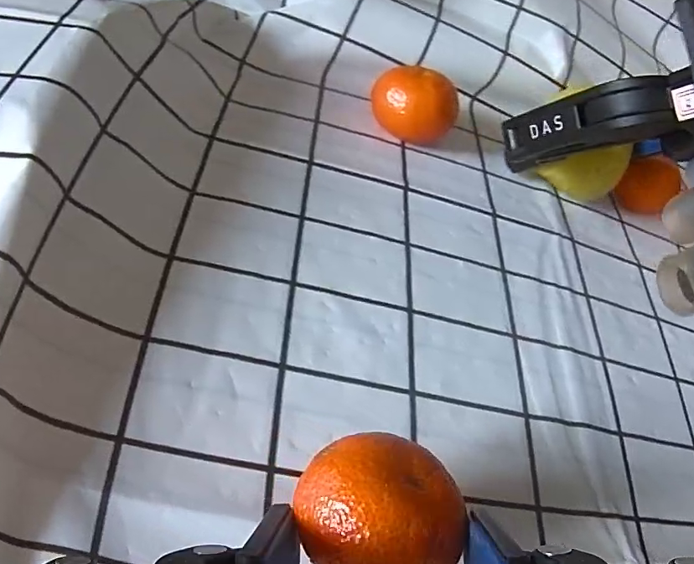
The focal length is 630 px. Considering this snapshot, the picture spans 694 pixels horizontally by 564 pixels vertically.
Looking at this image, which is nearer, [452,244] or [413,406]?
[413,406]

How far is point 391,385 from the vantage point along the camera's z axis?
0.731ft

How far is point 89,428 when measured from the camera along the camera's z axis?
0.176 meters

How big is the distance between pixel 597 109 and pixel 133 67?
7.81 inches

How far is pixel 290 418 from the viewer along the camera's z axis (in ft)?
0.661

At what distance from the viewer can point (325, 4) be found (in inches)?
13.79

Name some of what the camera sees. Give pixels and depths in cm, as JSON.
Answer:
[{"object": "black grid", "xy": [38, 255], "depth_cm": 19.0}, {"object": "mandarin", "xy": [379, 517], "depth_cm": 12.5}]

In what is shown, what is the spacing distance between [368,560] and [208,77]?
0.253 meters

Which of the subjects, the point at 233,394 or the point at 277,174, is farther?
the point at 277,174

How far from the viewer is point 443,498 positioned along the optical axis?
0.437 ft

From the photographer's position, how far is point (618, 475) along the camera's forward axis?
22.6 cm

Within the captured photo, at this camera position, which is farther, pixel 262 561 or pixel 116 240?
pixel 116 240

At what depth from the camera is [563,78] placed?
1.269 feet

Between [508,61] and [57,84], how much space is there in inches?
10.69

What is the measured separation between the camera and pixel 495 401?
0.764 feet

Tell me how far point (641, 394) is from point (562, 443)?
2.47 inches

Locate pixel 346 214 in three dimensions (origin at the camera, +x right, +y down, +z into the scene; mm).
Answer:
(0, -30, 278)

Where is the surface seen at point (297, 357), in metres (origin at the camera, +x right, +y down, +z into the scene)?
(-0.017, 0.026, 0.219)
